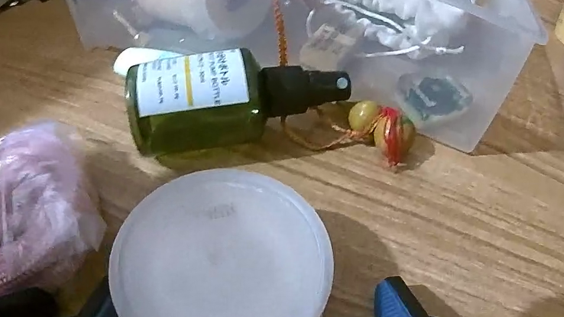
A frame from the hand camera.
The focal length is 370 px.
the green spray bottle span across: 3.8 cm
